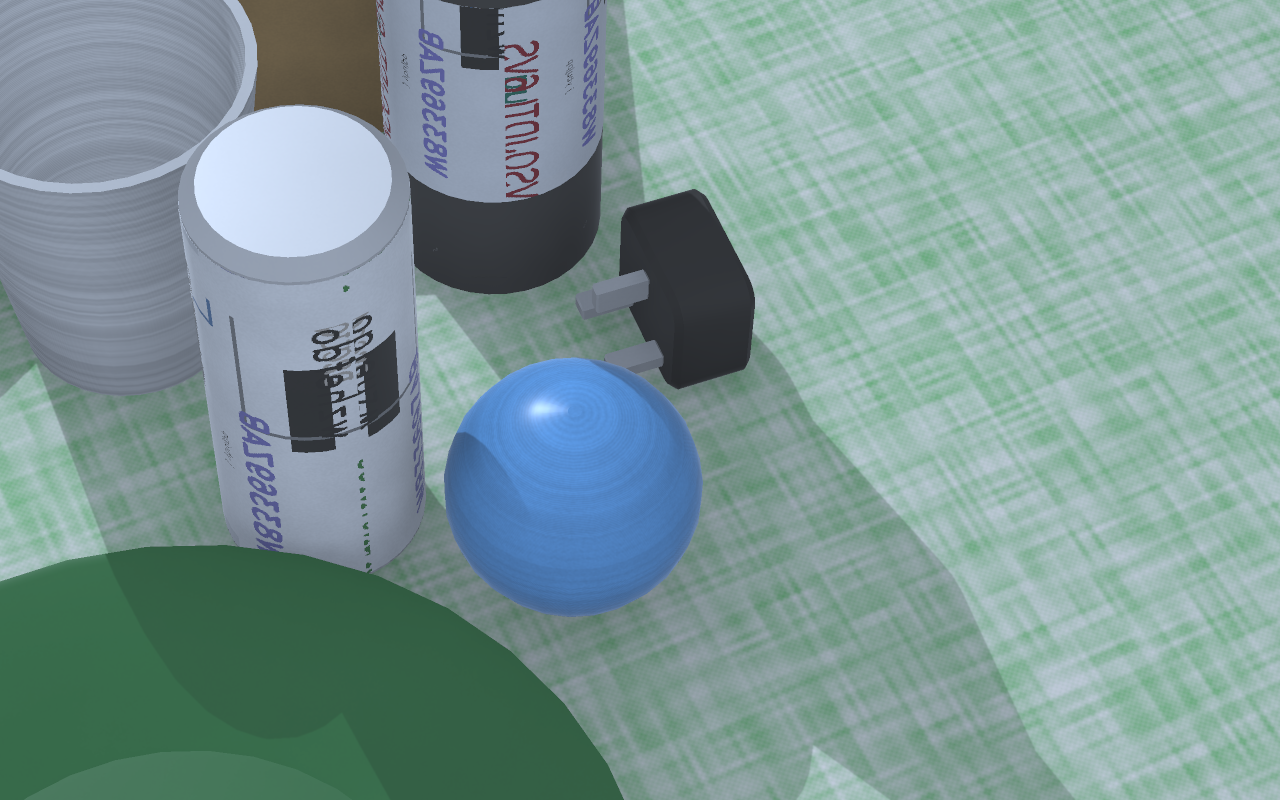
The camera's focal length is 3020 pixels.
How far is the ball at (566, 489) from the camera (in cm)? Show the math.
Actual span ≈ 6.4 cm
Edges: (457, 544), (688, 429)
Apparent span = sqrt((688 - 457)^2 + (544 - 429)^2) = 258 px
Distance from the camera = focal length * actual span / apparent span = 3020 * 6.4 / 258 = 74.9 cm
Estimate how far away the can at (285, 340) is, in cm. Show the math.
Actual span ≈ 5.2 cm
Edges: (199, 345), (417, 334)
Apparent span = sqrt((417 - 199)^2 + (345 - 334)^2) = 218 px
Distance from the camera = focal length * actual span / apparent span = 3020 * 5.2 / 218 = 72.0 cm
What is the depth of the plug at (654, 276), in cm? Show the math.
Actual span ≈ 5.0 cm
Edges: (624, 215), (706, 380)
Apparent span = sqrt((706 - 624)^2 + (380 - 215)^2) = 184 px
Distance from the camera = focal length * actual span / apparent span = 3020 * 5.0 / 184 = 82.1 cm
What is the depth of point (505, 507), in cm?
73.6
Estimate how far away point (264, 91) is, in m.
0.85
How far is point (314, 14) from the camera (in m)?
0.83
